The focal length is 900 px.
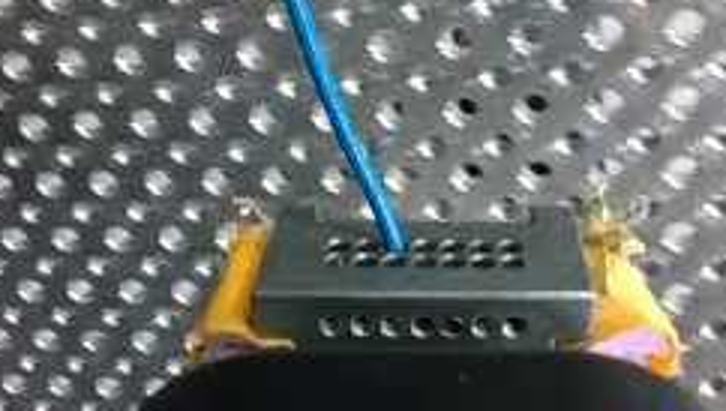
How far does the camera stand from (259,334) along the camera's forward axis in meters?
0.13

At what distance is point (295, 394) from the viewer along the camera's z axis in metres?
0.08

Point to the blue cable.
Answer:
(310, 61)

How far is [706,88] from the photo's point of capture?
0.761ft

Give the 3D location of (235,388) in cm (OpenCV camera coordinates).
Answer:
(-1.2, 1.7, 8.6)

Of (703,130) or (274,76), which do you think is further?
(274,76)

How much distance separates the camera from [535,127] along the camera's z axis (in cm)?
25.0

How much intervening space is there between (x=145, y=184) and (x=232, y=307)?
17.3cm

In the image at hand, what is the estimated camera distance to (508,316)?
4.85 inches

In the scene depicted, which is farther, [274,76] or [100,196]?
[100,196]

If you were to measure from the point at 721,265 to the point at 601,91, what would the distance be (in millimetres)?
63

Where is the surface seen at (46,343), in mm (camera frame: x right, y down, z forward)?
(-116, 51, 339)

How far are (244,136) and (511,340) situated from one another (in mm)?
167

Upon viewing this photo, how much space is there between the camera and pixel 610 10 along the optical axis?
0.23m

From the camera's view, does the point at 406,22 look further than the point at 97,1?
No

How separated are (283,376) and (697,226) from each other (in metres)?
0.19

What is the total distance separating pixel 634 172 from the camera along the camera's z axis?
247mm

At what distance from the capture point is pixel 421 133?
26.0 cm
